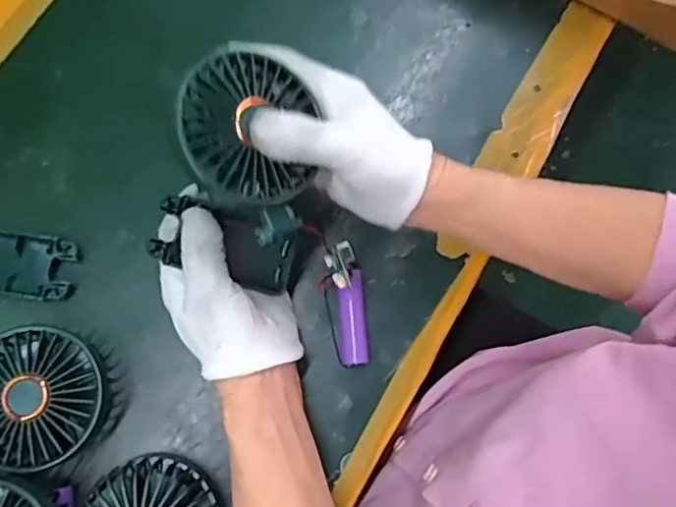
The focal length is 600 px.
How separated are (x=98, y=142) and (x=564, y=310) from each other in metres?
0.43

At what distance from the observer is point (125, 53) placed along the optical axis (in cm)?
47.1

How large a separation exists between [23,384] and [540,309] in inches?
17.42

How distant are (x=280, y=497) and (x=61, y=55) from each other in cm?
36.4

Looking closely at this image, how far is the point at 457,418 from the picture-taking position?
432 mm

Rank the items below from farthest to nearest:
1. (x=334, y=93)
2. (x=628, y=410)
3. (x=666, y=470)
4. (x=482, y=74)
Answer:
(x=482, y=74), (x=334, y=93), (x=628, y=410), (x=666, y=470)

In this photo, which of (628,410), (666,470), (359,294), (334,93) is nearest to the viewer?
(666,470)

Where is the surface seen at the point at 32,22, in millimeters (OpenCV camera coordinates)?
(-237, -180, 467)

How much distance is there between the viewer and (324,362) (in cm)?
42.9

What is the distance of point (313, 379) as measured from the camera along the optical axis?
42.8 centimetres

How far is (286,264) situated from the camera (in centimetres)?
40.6

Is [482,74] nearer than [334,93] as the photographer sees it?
No

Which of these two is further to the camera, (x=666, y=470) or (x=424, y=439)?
(x=424, y=439)

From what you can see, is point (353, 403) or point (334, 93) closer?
point (334, 93)

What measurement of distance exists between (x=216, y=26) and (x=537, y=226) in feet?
0.97

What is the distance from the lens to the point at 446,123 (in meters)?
0.47

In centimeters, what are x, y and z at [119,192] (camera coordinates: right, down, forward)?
(-16.2, -4.6, 44.6)

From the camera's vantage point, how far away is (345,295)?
42.1cm

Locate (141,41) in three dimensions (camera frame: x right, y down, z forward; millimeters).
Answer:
(-155, -167, 475)

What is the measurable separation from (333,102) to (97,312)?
0.733 ft

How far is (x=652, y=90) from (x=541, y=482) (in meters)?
1.17

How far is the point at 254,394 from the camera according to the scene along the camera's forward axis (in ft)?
1.17

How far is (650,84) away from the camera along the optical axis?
3.994 ft
